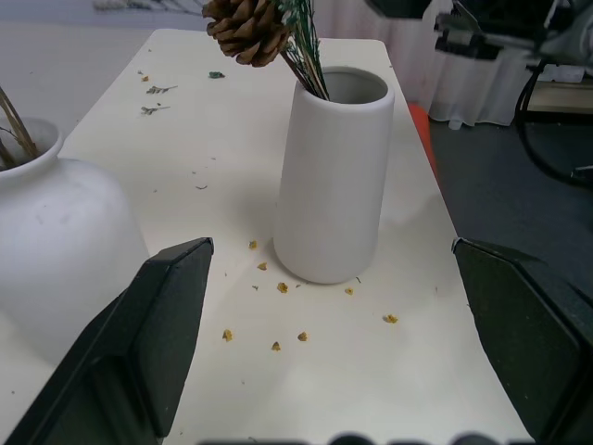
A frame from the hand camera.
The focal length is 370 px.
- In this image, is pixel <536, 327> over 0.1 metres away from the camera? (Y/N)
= N
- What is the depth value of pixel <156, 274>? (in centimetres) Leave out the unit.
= 7.3
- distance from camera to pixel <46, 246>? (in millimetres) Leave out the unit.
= 152
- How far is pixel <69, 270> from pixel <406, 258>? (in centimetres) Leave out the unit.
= 23.1
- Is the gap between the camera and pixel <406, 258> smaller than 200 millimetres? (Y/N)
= N
